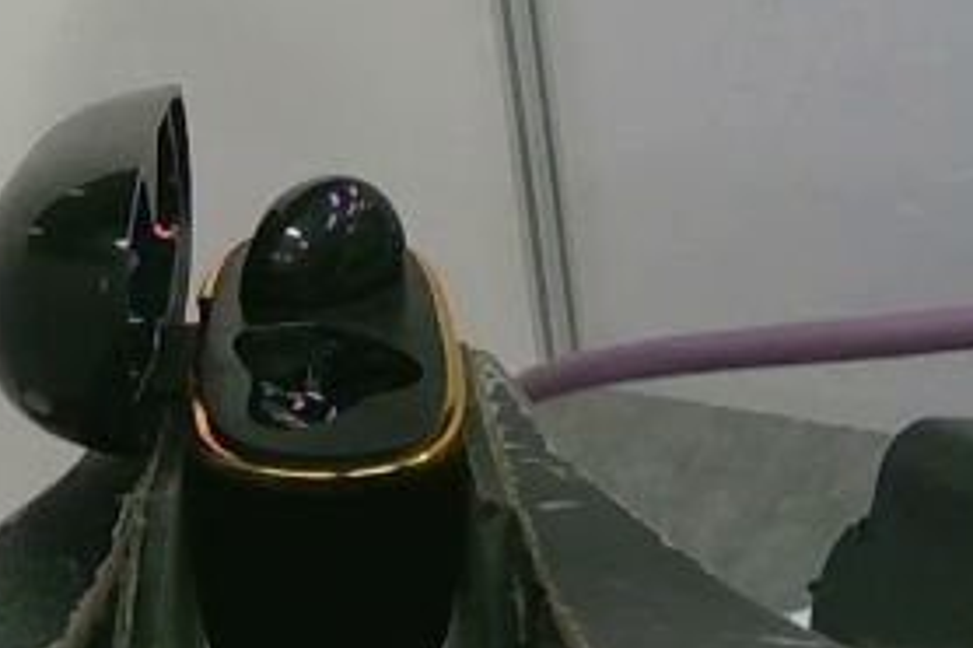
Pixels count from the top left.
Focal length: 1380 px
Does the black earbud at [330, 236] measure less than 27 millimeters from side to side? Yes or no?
Yes.
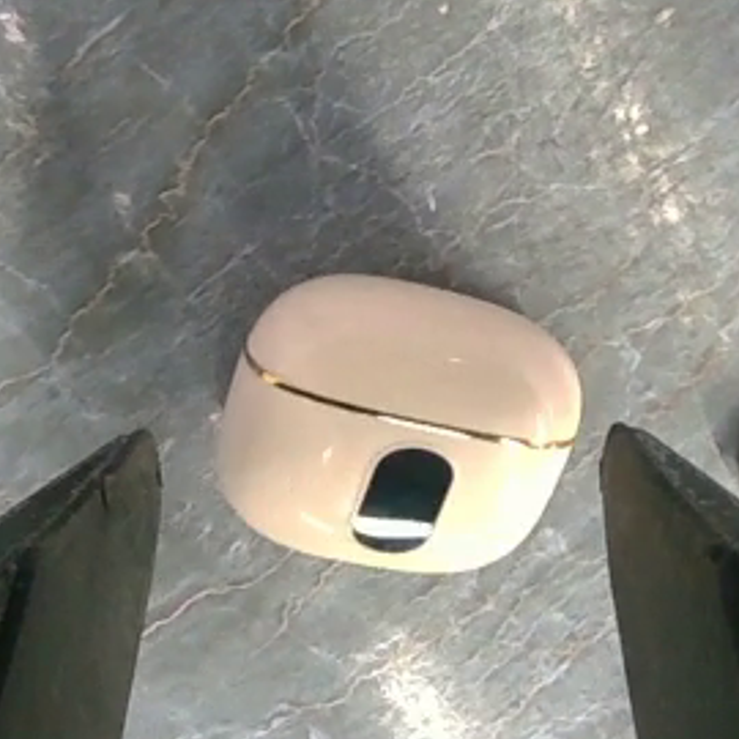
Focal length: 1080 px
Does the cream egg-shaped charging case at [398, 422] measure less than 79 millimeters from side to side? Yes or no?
Yes.
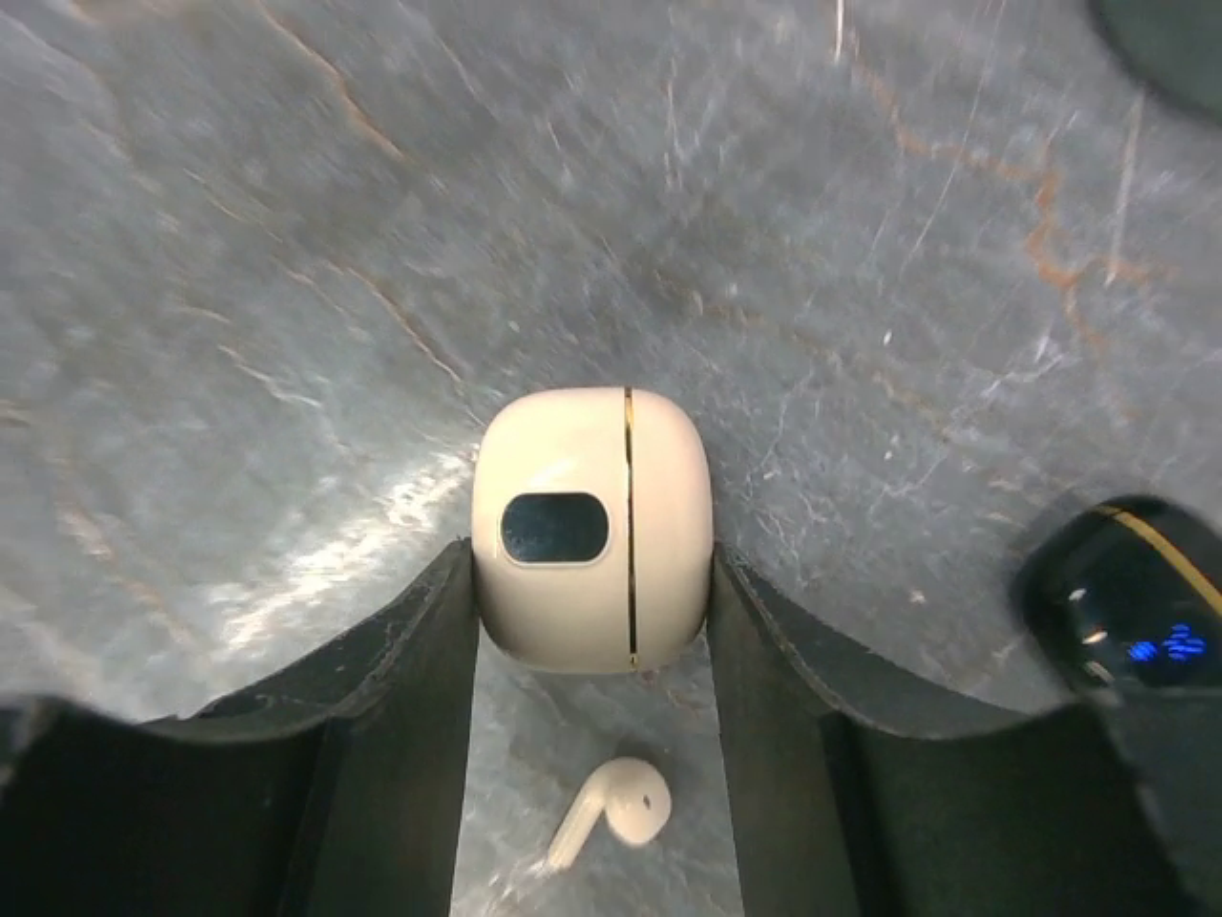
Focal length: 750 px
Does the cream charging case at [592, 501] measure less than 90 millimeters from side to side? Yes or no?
Yes.
